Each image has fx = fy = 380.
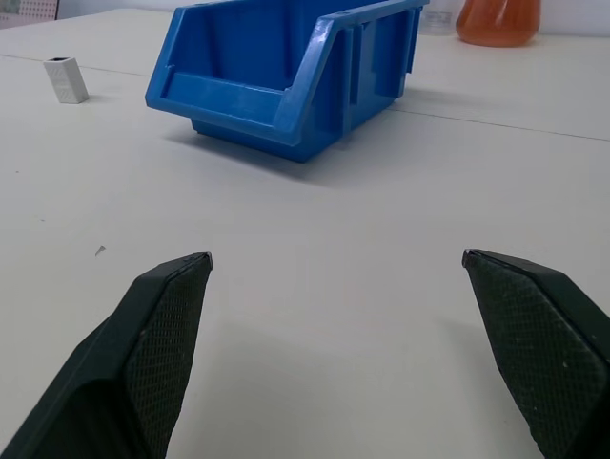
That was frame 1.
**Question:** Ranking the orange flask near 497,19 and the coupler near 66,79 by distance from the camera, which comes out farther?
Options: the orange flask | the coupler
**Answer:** the orange flask

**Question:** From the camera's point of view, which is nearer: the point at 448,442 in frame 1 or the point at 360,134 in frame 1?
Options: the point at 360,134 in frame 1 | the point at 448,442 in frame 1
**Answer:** the point at 448,442 in frame 1

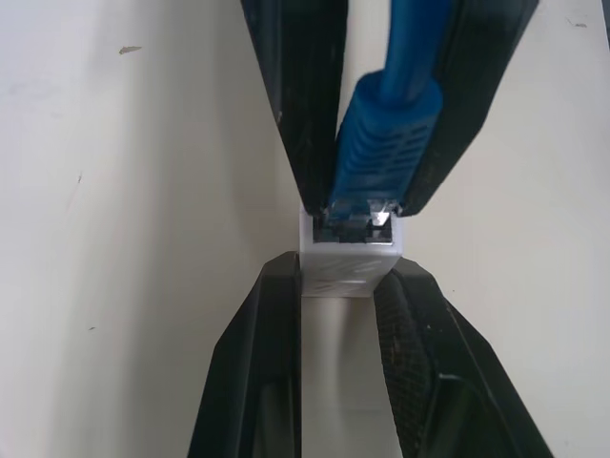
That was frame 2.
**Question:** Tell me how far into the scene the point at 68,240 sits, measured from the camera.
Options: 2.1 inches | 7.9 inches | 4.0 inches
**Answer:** 4.0 inches

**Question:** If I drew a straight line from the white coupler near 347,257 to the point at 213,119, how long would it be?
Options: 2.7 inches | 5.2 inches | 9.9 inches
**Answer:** 2.7 inches

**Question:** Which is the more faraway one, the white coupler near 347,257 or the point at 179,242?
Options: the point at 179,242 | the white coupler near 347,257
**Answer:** the point at 179,242

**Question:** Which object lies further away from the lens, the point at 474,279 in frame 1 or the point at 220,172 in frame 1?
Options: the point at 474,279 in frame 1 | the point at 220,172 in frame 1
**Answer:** the point at 220,172 in frame 1

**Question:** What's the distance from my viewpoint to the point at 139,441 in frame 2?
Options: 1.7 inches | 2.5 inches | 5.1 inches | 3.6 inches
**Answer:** 3.6 inches

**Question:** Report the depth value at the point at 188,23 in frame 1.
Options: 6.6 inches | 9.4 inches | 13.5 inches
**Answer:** 9.4 inches

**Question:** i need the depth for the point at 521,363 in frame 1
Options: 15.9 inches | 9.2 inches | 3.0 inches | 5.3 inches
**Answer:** 3.0 inches

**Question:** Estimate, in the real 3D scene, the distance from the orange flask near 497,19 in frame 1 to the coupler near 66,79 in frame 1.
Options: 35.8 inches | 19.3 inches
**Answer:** 19.3 inches

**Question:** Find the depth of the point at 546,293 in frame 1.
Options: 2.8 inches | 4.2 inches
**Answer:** 2.8 inches

